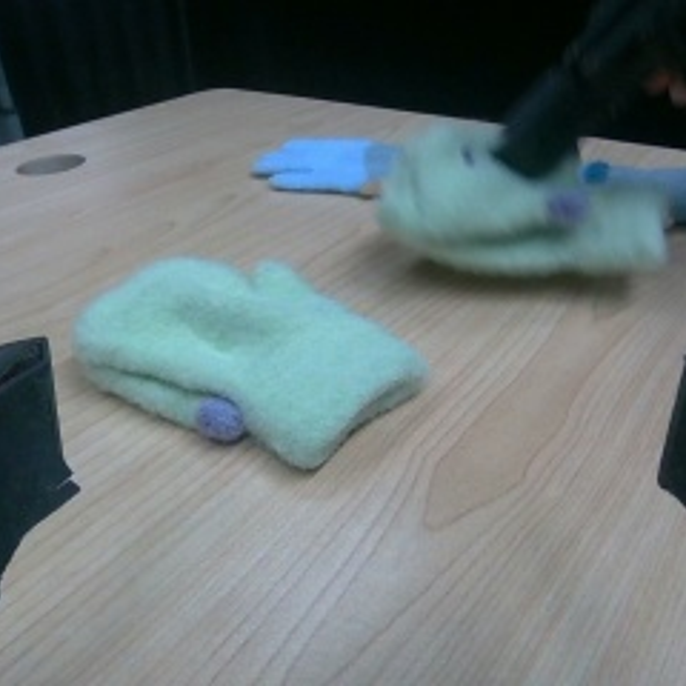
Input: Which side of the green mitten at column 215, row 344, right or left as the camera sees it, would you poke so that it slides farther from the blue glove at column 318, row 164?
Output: right
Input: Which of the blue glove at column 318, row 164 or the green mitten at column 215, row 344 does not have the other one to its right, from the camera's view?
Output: the blue glove
